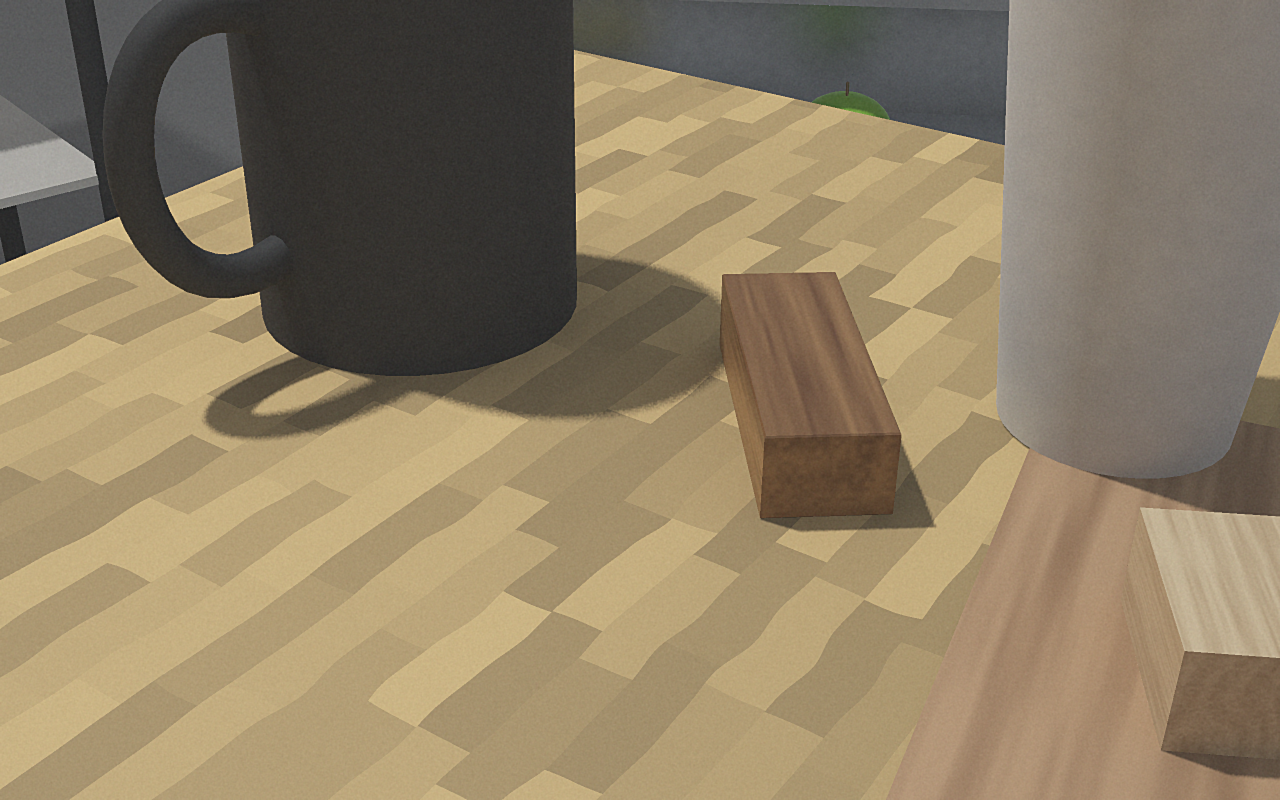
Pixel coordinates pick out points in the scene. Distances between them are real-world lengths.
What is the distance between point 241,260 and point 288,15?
2.22 inches

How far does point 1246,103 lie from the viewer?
268mm

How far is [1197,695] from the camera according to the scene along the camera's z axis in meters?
0.241

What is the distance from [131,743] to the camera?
247 mm

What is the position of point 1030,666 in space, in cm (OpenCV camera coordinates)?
(6.7, 4.6, 26.5)

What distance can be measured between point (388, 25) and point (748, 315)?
9.8cm

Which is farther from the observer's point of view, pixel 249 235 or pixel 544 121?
pixel 249 235

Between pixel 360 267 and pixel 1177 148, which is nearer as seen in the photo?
pixel 1177 148

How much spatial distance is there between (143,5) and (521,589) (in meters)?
2.744

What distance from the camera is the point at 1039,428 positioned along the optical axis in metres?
0.321

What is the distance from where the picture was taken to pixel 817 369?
317 mm

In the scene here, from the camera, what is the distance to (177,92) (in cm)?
236.7

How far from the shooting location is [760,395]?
0.307 m

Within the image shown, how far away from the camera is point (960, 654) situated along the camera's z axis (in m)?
0.267

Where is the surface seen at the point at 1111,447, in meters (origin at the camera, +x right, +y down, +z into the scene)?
(0.096, 0.010, 0.313)

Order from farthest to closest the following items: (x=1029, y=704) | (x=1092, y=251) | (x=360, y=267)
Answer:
(x=360, y=267) → (x=1092, y=251) → (x=1029, y=704)

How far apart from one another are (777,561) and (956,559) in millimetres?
34
